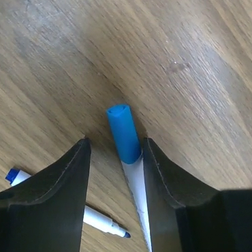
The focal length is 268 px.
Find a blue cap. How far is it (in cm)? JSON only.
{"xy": [125, 131], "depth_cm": 13.9}
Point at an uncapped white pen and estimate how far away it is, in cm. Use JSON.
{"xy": [97, 220], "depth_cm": 16.6}
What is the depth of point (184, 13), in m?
0.124
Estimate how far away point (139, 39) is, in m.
0.128
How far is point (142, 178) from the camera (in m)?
0.155
